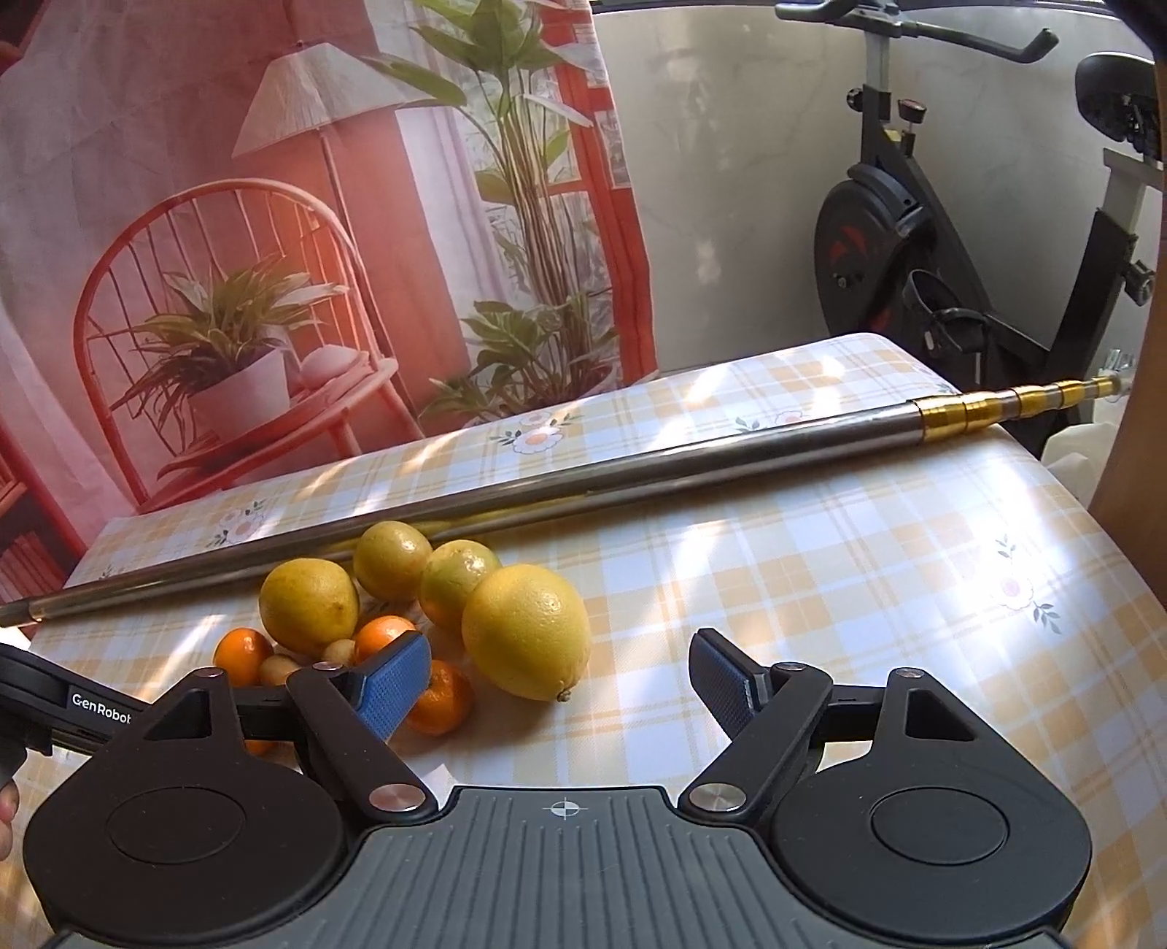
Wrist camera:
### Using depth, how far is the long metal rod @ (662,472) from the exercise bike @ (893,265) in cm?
87.6 centimeters

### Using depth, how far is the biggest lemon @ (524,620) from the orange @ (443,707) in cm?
5.7 centimeters

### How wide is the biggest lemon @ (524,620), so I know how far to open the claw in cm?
5.7 centimeters

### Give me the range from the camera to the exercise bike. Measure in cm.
81.1 centimeters

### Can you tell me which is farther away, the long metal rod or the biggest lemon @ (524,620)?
the long metal rod

